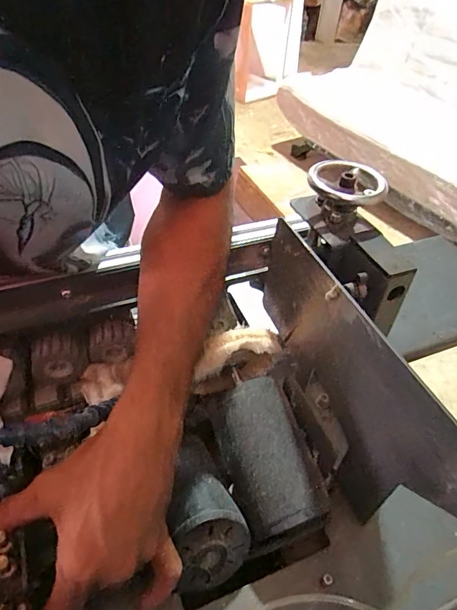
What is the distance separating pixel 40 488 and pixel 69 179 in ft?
0.695

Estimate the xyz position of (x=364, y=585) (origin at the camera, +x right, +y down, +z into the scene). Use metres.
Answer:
(0.116, 0.239, 0.363)

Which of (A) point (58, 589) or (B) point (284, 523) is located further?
(B) point (284, 523)

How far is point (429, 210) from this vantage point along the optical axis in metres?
2.032

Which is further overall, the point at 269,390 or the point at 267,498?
the point at 269,390

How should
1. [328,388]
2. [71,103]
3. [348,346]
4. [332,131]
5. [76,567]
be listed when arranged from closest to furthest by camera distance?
[71,103], [76,567], [348,346], [328,388], [332,131]

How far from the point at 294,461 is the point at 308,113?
2.556 m

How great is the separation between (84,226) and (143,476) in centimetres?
18.2

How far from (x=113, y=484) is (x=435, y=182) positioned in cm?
214.2

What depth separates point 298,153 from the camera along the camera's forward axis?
8.562 ft

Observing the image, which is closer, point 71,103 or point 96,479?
point 71,103

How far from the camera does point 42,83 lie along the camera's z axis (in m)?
0.219

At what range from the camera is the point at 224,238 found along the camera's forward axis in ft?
1.305

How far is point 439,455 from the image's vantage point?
0.923ft

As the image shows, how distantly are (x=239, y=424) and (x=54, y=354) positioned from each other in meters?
0.207

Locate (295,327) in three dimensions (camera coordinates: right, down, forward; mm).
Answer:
(68, 23, 429)

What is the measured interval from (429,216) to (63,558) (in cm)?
209.9

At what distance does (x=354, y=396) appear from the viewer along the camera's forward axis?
0.357 meters

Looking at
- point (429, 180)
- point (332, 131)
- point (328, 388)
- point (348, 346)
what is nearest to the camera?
point (348, 346)

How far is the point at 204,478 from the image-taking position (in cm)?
37.6

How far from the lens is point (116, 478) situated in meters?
0.289

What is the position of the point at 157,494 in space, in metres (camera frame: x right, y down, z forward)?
(-0.050, 0.135, 0.303)

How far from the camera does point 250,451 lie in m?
0.373
